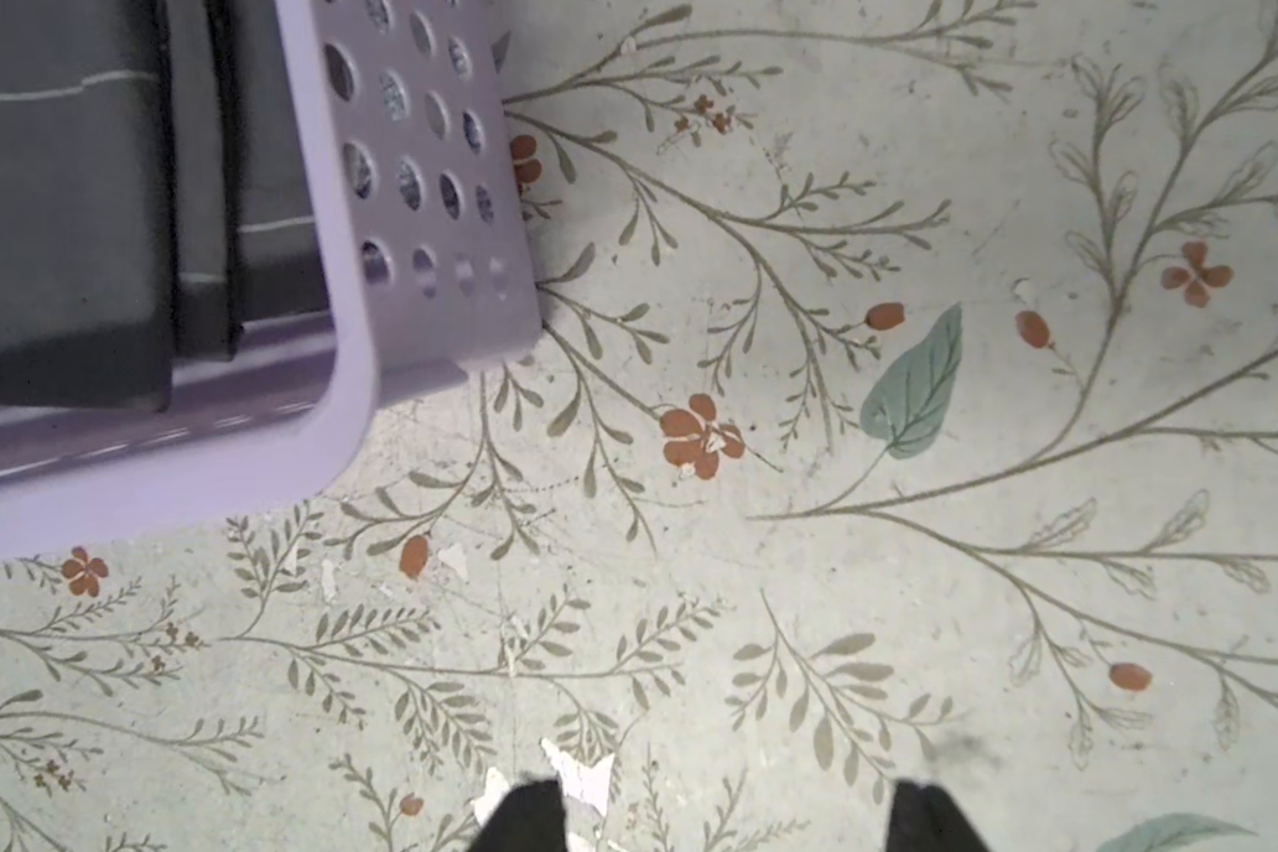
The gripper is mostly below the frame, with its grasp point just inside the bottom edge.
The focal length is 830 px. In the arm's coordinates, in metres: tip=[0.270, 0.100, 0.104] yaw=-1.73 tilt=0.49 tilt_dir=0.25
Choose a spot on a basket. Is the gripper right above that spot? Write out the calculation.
Basket: pixel (436, 315)
Going straight down, the gripper lands at: (832, 589)
Error right in the picture ≈ -0.060 m
Error up in the picture ≈ 0.056 m
Picture right, in the arm's axes = (cos(yaw), sin(yaw)) = (cos(-1.73), sin(-1.73)) = (-0.159, -0.987)
Picture up, in the arm's axes = (-sin(yaw), cos(yaw)) = (0.987, -0.159)
Move = error right × picture right + error up × picture up = -0.060 × (-0.159, -0.987) + 0.056 × (0.987, -0.159) = (0.065, 0.050) m
Goal = tip + move = (0.270, 0.100) + (0.065, 0.050) = (0.335, 0.150) m
Distance to move = √(0.065² + 0.050²) = 0.082 m
Lined up (within 0.02 m)? 0.082 ≥ 0.02, so no
